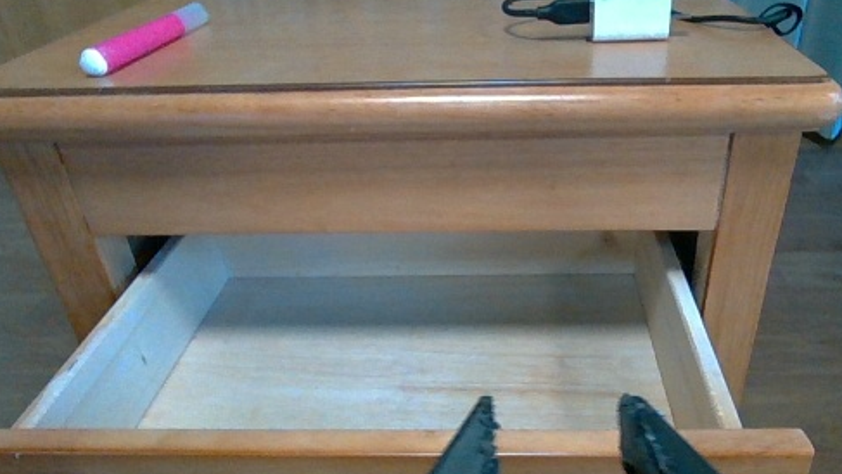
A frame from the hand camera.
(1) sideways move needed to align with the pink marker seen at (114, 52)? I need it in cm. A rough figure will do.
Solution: left by 22 cm
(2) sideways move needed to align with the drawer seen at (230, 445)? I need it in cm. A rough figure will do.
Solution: left by 11 cm
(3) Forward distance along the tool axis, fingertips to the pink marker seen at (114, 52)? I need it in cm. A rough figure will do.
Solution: 32 cm
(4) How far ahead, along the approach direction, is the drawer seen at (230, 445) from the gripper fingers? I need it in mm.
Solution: 121 mm
